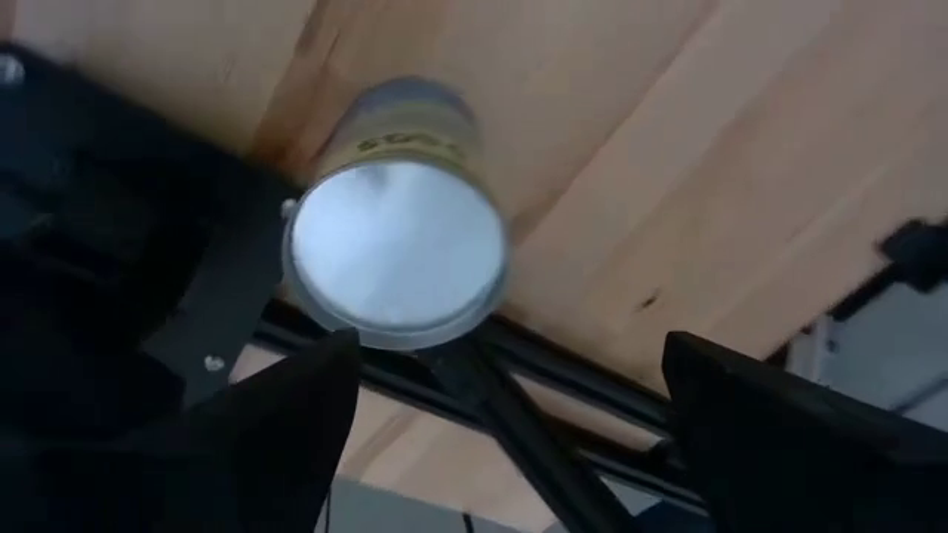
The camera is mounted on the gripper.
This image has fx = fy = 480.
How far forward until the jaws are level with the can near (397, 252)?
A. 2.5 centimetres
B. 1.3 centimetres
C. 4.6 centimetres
C
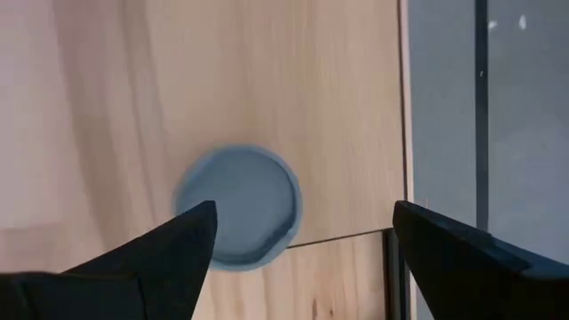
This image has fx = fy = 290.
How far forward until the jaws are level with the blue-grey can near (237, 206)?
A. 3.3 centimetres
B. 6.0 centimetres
A
